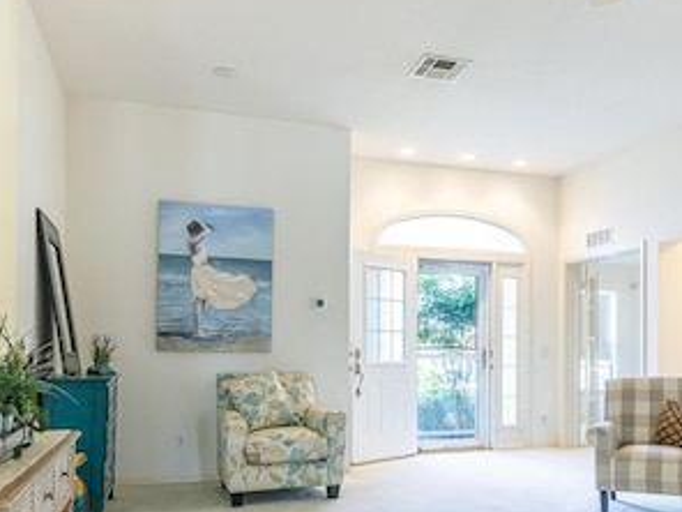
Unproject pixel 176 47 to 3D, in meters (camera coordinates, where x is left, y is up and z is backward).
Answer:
(1.02, 1.30, -4.68)

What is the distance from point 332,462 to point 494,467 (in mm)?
2012

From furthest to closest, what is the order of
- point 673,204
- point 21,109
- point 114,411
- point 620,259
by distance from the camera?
point 620,259 → point 673,204 → point 114,411 → point 21,109

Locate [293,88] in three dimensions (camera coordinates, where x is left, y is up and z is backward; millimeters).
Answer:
(319, 1202, -5288)

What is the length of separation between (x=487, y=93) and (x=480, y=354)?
3.08m

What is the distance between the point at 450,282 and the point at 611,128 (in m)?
2.40

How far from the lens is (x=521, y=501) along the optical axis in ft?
15.0

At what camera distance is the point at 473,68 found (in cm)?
477

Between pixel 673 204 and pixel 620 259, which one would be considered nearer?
pixel 673 204

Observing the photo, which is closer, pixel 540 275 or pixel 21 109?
pixel 21 109

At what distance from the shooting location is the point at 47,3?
418cm

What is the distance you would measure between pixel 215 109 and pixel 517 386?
4184 mm

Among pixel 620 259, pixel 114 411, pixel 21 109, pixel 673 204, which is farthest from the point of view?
pixel 620 259

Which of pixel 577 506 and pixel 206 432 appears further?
pixel 206 432

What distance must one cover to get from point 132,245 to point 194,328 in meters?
0.81

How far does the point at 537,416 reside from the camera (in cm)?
724

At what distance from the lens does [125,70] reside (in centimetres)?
510

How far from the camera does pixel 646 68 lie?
467 centimetres

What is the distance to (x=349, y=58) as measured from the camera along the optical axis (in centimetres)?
470

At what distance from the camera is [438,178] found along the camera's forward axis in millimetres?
7224

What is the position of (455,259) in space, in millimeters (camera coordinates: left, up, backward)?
(-1237, -59, -7181)

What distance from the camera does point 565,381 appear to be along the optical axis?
7.29 metres

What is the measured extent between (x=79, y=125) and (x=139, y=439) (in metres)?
2.49
